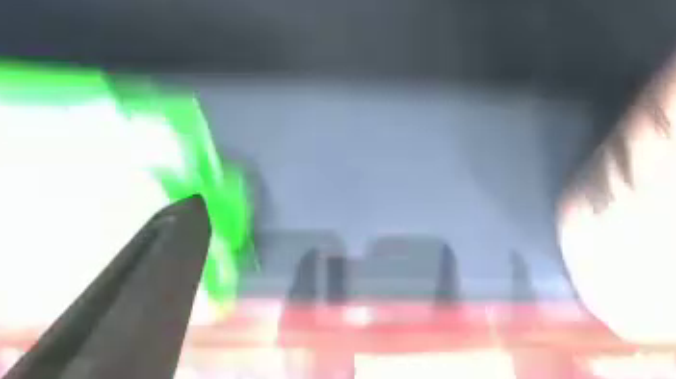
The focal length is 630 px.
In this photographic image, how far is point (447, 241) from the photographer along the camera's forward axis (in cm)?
33.7

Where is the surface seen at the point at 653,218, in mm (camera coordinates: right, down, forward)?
(130, 12, 251)

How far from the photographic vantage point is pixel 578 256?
1.039 ft

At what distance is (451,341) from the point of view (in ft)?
1.030

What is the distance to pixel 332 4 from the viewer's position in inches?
16.48

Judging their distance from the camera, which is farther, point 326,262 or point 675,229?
point 326,262

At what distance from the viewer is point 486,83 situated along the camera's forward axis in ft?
1.284

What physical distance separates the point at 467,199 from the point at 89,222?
0.195m

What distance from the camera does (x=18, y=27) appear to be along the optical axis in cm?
40.6

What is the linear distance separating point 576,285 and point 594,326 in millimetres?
23

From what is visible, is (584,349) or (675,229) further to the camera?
(584,349)

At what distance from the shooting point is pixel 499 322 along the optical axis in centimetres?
31.4

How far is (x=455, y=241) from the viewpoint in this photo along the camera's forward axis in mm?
337

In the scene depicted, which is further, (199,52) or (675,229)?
(199,52)

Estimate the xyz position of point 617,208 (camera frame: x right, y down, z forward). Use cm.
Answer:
(12.6, 0.9, 27.7)

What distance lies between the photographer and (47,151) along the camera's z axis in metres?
0.237

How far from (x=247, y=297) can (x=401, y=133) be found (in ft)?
0.423

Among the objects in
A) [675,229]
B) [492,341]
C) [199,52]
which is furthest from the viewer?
[199,52]

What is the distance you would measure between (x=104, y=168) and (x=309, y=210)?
128 millimetres

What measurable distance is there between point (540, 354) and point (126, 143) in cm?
21.9

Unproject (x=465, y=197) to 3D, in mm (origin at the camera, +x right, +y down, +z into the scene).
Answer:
(70, 5, 351)

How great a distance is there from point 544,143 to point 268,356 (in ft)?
0.651

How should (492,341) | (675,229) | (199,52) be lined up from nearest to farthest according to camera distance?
(675,229) < (492,341) < (199,52)
